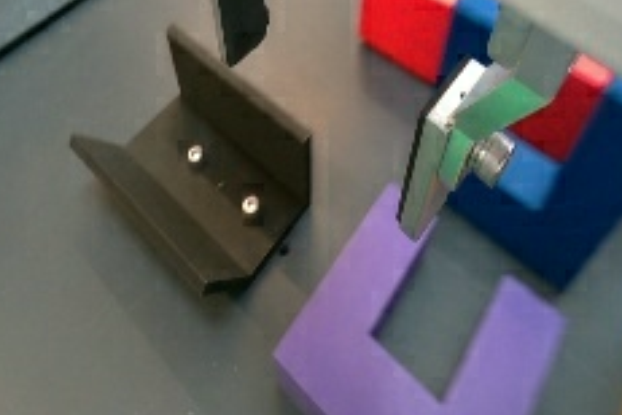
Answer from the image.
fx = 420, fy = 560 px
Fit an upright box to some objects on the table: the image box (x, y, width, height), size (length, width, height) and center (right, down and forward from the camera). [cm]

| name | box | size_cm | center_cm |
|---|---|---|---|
| black metal bracket | [70, 27, 240, 267] | [11.8, 8.6, 4.9] | [-7.2, -1.8, 25.2] |

